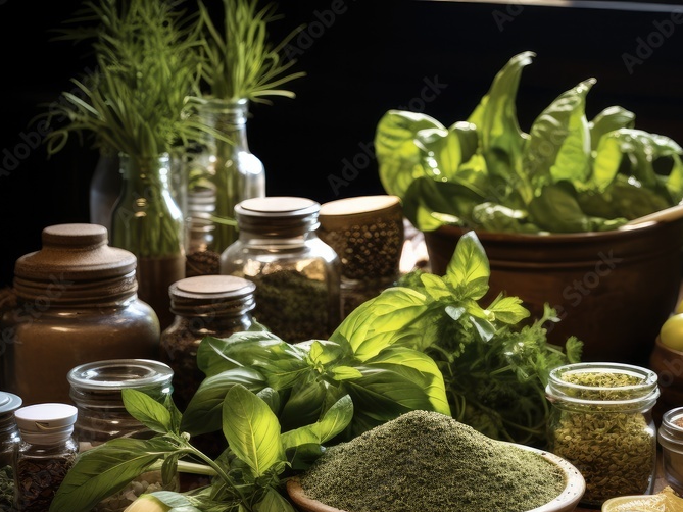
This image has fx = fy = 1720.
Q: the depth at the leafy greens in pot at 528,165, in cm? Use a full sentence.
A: The depth of the leafy greens in pot at 528,165 is 149.7 centimeters.
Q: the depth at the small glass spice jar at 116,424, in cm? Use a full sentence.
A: The depth of the small glass spice jar at 116,424 is 125.1 centimeters.
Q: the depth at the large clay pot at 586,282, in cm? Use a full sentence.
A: The depth of the large clay pot at 586,282 is 144.2 centimeters.
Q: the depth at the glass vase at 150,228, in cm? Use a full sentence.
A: The depth of the glass vase at 150,228 is 145.6 centimeters.
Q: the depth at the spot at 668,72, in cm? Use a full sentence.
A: The depth of the spot at 668,72 is 193.7 centimeters.
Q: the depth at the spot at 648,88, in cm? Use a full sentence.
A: The depth of the spot at 648,88 is 195.9 centimeters.
